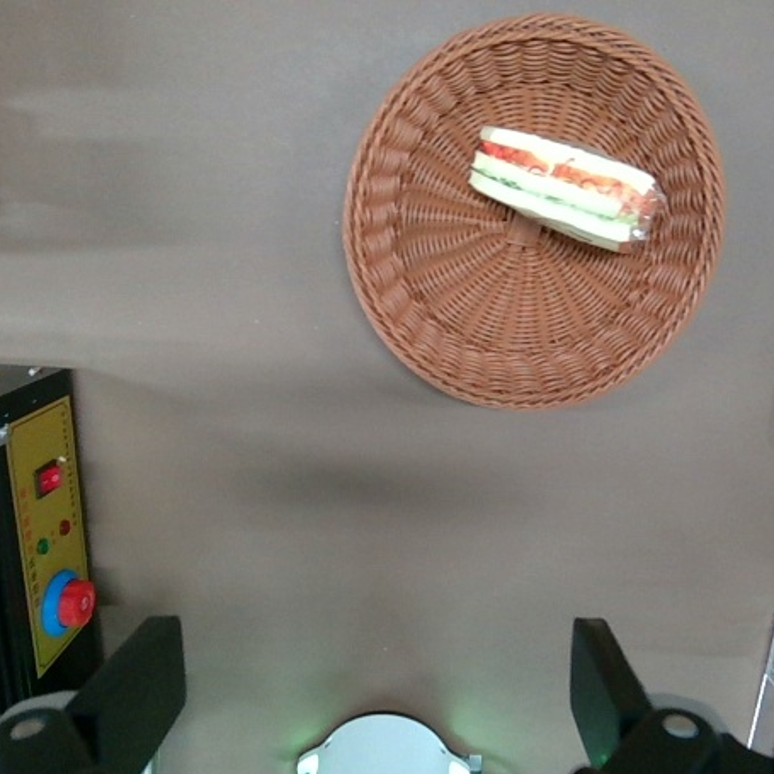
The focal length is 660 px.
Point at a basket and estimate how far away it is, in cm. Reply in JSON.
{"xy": [516, 315], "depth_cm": 57.0}
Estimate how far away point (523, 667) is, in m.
0.688
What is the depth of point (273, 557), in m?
0.651
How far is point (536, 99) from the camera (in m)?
0.520
